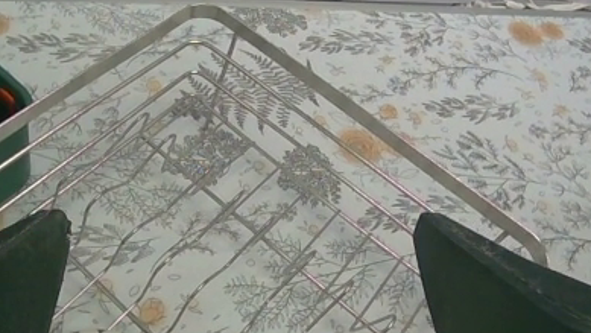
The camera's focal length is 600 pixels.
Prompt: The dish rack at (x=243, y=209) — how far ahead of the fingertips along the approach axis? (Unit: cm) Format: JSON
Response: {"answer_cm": 19.3}

